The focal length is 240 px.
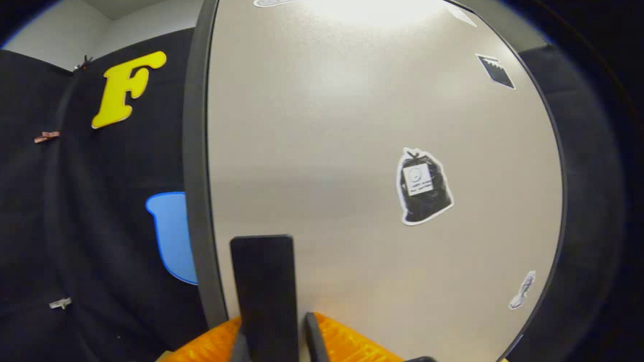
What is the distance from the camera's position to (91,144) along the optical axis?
20.13 inches

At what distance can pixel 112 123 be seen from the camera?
0.534m

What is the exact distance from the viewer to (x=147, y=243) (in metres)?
0.545

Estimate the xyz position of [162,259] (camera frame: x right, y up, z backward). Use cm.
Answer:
(-46.3, -25.1, -54.1)

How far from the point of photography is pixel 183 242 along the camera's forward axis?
1.813 ft

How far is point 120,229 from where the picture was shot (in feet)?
1.726

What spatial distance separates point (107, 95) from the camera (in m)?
0.527

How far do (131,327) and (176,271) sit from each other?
38.8 centimetres

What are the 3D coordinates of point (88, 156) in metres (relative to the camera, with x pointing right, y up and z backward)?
(-0.770, 0.144, -0.507)

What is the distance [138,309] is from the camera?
1.629ft

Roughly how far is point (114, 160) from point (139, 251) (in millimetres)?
350

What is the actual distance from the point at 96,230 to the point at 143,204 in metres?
0.228

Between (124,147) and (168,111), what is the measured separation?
191mm

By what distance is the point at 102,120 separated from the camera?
523 mm
